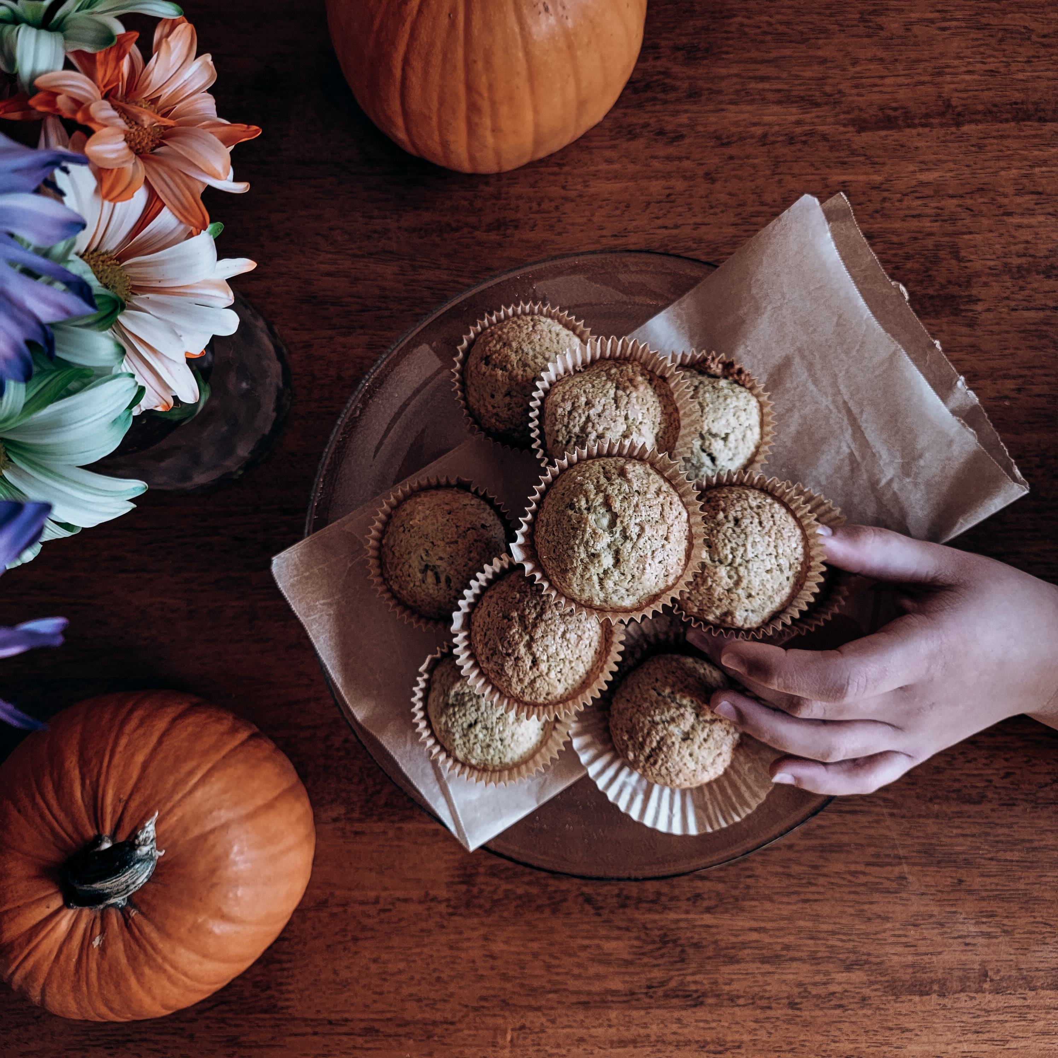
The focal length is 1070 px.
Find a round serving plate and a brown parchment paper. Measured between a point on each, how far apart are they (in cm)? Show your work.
Round serving plate: pixel (423, 441), depth ≈ 43.9 cm
Brown parchment paper: pixel (405, 647), depth ≈ 43.1 cm
Offset across the image ≈ 8.4 cm
Depth offset = 43.9 - 43.1 = 0.8 cm
Total distance = √(offset across the image² + depth offset²) = √(8.4² + 0.8²) = 8.4 cm
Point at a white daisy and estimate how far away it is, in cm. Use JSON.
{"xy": [146, 291], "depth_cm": 31.1}
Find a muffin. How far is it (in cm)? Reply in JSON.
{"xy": [612, 533], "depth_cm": 35.7}
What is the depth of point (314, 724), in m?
0.466
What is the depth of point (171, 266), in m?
0.305
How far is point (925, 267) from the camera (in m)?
0.462
